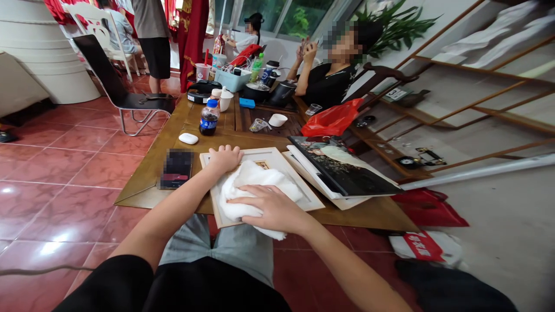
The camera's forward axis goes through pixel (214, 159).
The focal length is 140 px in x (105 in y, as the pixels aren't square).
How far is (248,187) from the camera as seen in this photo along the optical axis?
0.956 ft

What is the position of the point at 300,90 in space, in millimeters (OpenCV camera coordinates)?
(613, -651, 984)

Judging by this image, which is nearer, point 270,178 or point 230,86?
point 270,178

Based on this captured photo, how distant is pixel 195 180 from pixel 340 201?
39.3cm

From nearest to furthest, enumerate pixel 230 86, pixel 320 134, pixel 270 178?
pixel 270 178, pixel 320 134, pixel 230 86

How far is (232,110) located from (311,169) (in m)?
0.511

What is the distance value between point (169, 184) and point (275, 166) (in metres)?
0.306

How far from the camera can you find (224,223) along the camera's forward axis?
28.4cm

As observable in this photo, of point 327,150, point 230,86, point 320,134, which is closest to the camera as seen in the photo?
point 327,150

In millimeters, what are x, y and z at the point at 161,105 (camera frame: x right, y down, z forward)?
(-521, -704, 1358)

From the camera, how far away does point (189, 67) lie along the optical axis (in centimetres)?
150.0

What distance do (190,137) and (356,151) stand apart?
5.694 feet

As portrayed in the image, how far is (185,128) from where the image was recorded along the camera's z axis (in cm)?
54.3

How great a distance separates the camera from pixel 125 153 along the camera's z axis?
1299 millimetres

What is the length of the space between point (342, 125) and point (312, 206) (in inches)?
23.09

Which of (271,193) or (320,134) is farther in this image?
(320,134)

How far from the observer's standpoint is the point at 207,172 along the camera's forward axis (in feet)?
1.048

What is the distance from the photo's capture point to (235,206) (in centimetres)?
27.5

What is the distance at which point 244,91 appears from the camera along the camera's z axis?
2.890 feet

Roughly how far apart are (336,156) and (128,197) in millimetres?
626

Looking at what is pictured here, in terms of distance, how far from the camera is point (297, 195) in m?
0.336

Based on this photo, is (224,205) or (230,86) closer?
(224,205)

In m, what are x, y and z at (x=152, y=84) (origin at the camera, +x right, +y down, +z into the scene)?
(-0.707, -1.149, 1.598)
